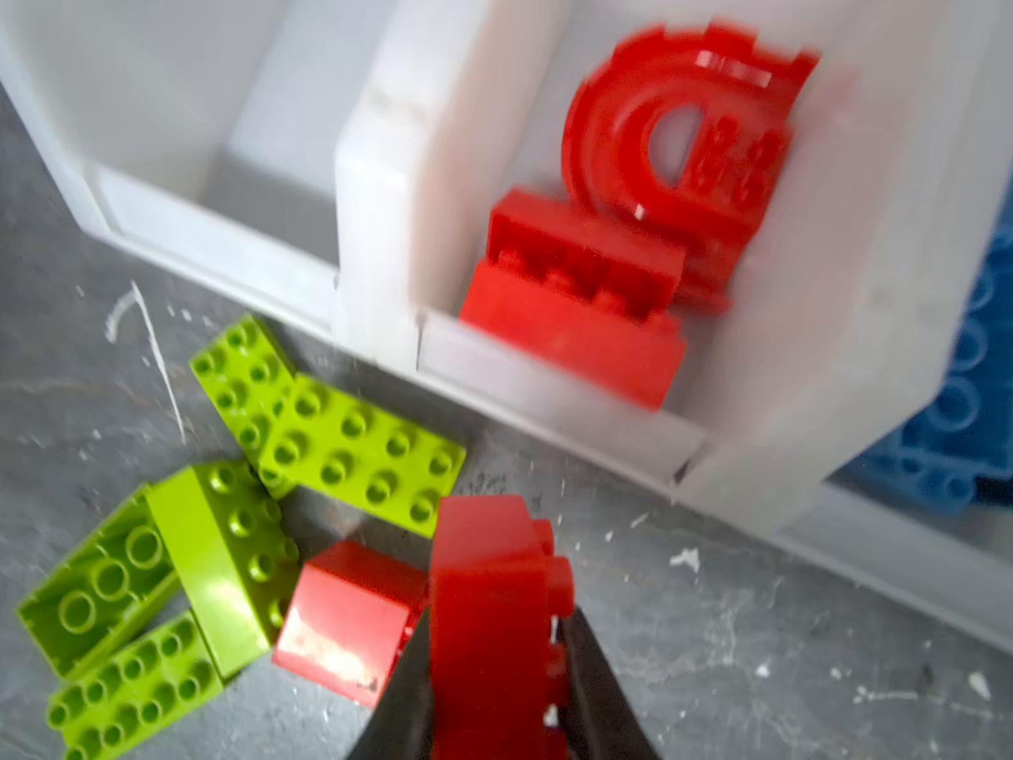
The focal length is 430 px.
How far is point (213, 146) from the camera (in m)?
0.183
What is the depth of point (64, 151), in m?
0.136
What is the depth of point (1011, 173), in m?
0.090
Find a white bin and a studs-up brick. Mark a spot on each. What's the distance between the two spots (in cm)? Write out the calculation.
White bin: at (218, 120), depth ≈ 18.0 cm
Studs-up brick: at (345, 449), depth ≈ 14.6 cm
Offset in the image plane ≈ 14.2 cm
Depth offset = 18.0 - 14.6 = 3.4 cm
Straight-line distance = sqrt(offset in the image plane^2 + depth offset^2) = sqrt(14.2^2 + 3.4^2) = 14.6 cm
